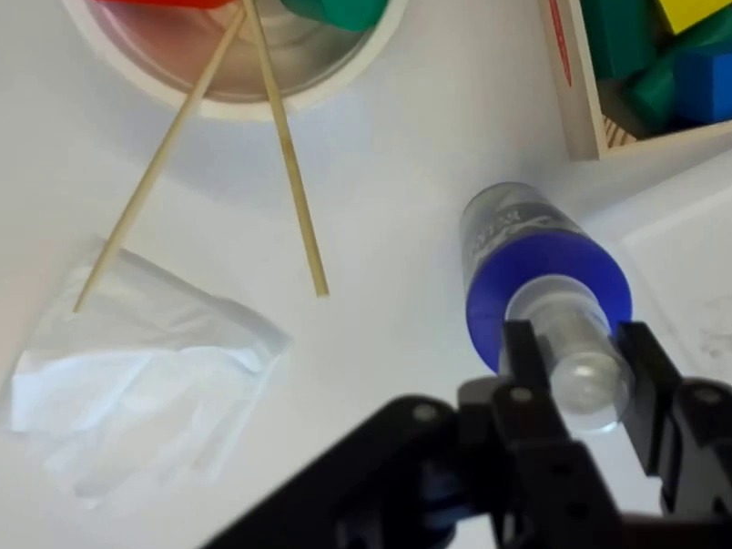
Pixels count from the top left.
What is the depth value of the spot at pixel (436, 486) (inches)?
Somewhere near 4.6 inches.

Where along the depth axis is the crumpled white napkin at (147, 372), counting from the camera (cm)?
Approximately 36.1 centimeters.

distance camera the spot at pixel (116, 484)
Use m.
Maybe 0.385 meters.

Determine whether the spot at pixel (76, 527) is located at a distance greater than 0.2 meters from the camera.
yes

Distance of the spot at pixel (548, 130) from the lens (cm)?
34.2 centimeters or so.

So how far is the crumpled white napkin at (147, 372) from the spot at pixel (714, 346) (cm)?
Looks like 30.0 centimeters.

